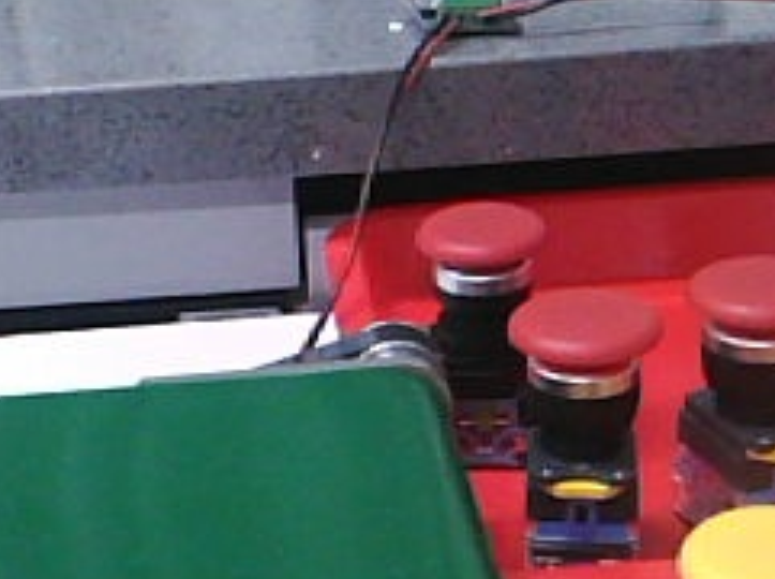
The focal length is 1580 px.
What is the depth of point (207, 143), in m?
0.56
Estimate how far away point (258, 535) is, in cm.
34.1
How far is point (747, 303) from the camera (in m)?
0.40
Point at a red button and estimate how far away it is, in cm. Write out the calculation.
Position in the image: (593, 332)
Opposite edges: (509, 332), (660, 332)
Size in the image = 660 - 509 = 151 px
Real size ~ 3.7 cm
Depth = focal length * real size / size in the image = 1580 * 3.7 / 151 = 38.7 cm
